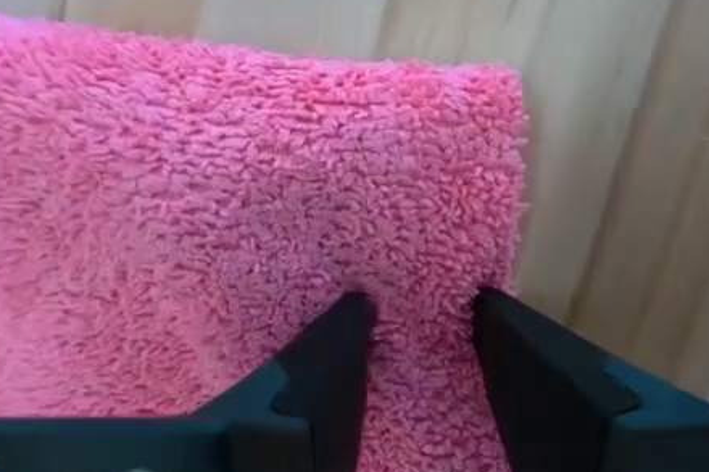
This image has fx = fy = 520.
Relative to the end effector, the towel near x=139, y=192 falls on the left.
